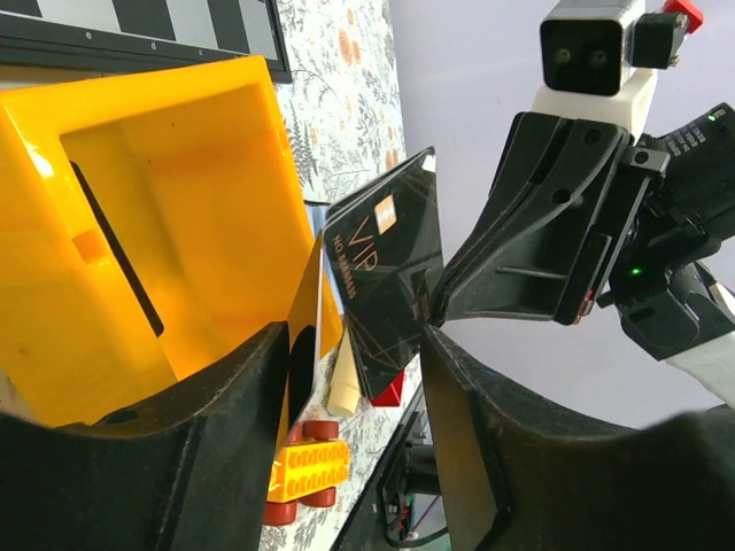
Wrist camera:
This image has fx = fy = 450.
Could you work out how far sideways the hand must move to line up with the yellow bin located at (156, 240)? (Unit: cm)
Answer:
left by 9.8 cm
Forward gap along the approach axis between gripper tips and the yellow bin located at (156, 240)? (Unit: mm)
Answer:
approx. 74 mm
